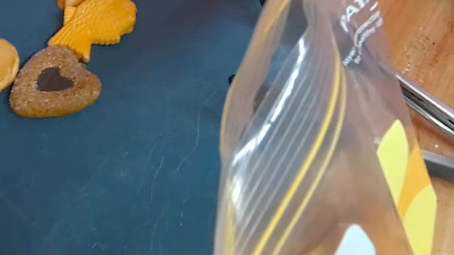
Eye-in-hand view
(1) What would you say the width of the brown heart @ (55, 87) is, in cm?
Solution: That'd be about 4.6 cm.
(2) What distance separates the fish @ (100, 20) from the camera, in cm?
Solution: Close to 30.9 cm.
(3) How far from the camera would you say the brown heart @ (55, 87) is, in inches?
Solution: That's 10.7 in.
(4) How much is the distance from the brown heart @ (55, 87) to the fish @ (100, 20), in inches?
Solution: I get 2.4 in.
